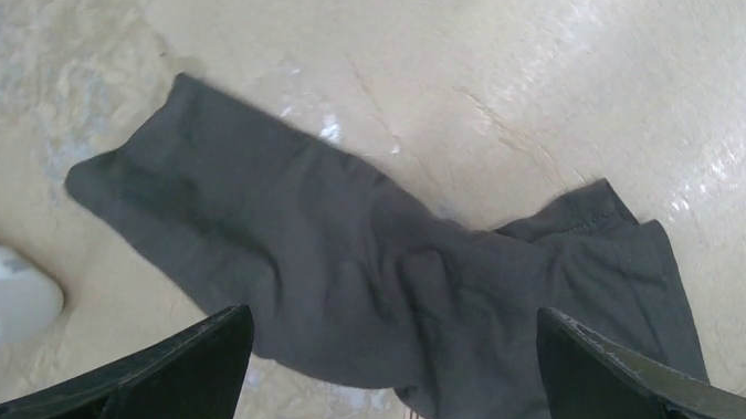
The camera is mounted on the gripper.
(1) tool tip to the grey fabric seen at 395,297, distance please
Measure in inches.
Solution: 2.7
